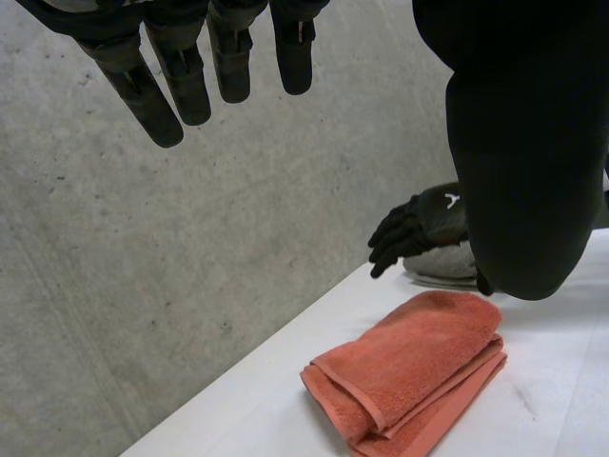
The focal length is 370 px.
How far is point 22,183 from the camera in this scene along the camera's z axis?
548 millimetres

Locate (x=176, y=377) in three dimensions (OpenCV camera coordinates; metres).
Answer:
(-0.226, 0.255, 0.651)

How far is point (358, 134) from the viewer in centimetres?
103.4

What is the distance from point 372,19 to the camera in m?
1.137

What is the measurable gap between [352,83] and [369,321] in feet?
2.248

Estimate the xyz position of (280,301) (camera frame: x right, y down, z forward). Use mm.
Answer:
(-54, 150, 808)

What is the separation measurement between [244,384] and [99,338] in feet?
0.799

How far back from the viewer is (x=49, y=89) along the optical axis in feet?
1.916

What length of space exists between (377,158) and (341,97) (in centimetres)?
19.9

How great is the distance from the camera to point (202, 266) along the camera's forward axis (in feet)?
2.317

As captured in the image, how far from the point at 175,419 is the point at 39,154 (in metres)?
0.470

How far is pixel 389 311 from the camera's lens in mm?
684

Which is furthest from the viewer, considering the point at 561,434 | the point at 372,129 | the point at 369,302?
the point at 372,129

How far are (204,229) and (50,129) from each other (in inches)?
11.49

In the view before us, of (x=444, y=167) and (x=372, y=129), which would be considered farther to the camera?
(x=444, y=167)

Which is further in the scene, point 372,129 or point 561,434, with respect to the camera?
point 372,129

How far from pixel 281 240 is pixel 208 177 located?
0.682 ft

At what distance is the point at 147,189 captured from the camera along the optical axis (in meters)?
0.658

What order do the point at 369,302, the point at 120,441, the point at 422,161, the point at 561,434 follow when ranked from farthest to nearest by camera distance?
1. the point at 422,161
2. the point at 369,302
3. the point at 120,441
4. the point at 561,434

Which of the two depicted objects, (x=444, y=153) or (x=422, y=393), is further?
(x=444, y=153)

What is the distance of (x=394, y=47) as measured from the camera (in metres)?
1.194

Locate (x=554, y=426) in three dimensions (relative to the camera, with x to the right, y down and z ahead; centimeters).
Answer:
(22.9, 17.9, 34.1)

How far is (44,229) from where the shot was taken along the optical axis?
55.7 centimetres
